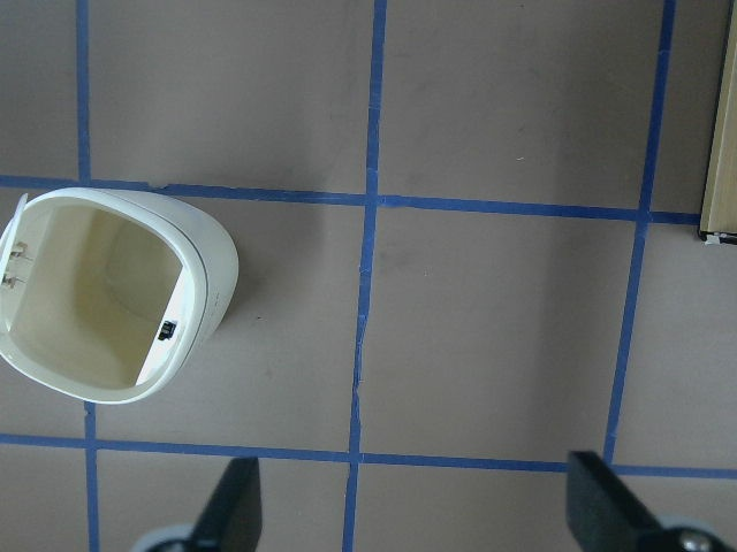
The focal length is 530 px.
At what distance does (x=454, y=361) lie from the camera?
47.8 cm

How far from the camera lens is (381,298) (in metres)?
0.468

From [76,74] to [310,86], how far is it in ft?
0.627

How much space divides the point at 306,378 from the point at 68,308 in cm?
20.0

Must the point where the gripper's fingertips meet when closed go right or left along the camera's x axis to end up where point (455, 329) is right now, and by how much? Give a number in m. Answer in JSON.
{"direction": "right", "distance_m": 0.060}

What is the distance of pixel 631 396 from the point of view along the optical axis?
0.485 metres

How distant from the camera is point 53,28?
1.399ft

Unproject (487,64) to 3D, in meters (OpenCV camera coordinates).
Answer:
(0.092, -0.170, 0.435)

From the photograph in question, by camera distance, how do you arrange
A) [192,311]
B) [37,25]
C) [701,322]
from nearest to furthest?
[192,311] < [37,25] < [701,322]

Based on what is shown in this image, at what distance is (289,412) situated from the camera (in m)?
0.485

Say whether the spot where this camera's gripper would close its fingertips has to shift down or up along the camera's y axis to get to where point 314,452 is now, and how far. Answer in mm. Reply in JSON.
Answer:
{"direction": "down", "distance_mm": 107}

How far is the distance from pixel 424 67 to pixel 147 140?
0.237 m

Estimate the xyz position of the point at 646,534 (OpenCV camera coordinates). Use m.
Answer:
(0.055, 0.054, 0.108)

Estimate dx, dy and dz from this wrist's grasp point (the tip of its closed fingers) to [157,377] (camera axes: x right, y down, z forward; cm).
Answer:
(-14.9, 0.7, 17.6)

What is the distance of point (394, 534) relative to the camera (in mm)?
507

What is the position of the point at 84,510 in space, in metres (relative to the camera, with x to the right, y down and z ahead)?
(-0.275, 0.225, 0.501)

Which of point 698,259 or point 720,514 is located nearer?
point 698,259

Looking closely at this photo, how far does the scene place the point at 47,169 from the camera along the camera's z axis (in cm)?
44.7

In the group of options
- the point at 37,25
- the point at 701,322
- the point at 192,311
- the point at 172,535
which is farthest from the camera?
the point at 172,535

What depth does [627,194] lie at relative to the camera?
1.488 ft

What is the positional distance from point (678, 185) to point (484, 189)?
0.166m

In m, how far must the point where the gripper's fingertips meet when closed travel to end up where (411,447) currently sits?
0.349

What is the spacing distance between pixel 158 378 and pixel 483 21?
363mm

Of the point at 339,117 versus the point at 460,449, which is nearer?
the point at 339,117

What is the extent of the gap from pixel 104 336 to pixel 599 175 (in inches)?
16.85

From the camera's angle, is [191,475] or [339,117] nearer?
[339,117]

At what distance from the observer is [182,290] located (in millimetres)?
332
